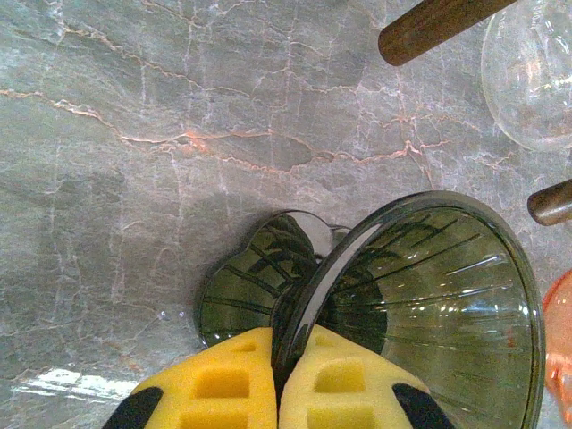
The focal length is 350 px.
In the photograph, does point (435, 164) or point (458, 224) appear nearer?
point (458, 224)

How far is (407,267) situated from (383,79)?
112 mm

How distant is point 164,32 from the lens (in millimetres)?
135

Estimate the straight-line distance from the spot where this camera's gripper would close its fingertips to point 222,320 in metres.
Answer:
0.054

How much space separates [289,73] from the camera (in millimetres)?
162

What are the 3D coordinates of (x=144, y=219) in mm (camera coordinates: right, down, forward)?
(-53, 2, 134)

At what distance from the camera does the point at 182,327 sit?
0.143 m

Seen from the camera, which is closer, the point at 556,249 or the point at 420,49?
the point at 420,49

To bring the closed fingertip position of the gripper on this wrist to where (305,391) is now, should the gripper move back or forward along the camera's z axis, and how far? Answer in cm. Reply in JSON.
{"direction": "back", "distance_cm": 3.3}

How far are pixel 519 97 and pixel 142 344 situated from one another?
11.54 inches

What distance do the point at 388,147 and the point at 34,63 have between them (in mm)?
162

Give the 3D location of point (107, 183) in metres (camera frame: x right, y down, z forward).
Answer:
(-0.063, -0.012, 0.128)

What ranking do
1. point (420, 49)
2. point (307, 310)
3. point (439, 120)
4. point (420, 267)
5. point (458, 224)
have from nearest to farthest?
point (307, 310)
point (458, 224)
point (420, 267)
point (420, 49)
point (439, 120)

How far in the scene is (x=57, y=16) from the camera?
11.8 centimetres

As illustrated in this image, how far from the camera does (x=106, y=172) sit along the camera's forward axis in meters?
0.128

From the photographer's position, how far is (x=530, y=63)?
10.29 inches

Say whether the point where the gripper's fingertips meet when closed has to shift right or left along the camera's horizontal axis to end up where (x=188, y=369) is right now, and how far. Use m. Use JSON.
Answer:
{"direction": "left", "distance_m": 0.019}

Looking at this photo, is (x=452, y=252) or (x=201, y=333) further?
(x=201, y=333)

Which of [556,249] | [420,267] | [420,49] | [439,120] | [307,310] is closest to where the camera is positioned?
[307,310]

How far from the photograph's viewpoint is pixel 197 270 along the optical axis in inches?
5.73

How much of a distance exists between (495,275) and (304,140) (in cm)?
9.7

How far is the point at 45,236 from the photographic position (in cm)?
11.9

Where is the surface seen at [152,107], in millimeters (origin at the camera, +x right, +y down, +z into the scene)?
(-49, -41, 134)

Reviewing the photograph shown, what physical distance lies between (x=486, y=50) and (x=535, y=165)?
0.101m

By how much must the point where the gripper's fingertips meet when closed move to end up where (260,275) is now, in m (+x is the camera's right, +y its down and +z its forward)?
(-0.010, -0.010, 0.050)

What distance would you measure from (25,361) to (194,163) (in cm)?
9.1

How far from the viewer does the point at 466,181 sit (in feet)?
0.754
